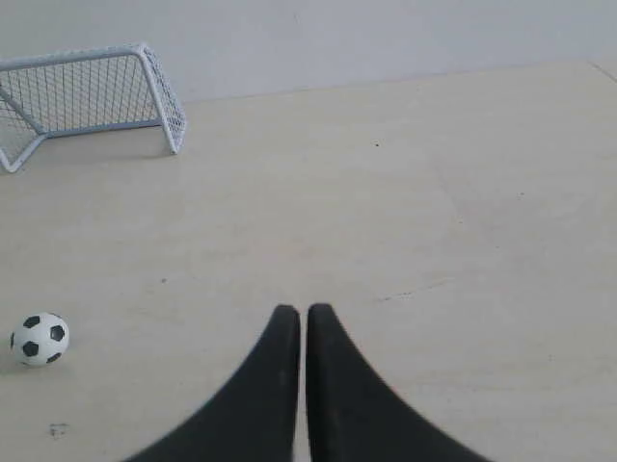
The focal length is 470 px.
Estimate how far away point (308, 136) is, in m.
0.558
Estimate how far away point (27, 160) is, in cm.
59.4
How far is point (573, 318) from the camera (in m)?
0.310
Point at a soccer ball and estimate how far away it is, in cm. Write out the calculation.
Pixel: (39, 339)
Edge pixels: (22, 322), (58, 358)
Size in pixels = sqrt((58 - 22)**2 + (358 - 322)**2) = 51 px
Physical size ~ 3.4 cm
Depth = focal length * physical size / size in pixels = 470 * 3.4 / 51 = 31.3 cm
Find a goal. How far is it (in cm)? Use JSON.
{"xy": [88, 96], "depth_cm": 63.9}
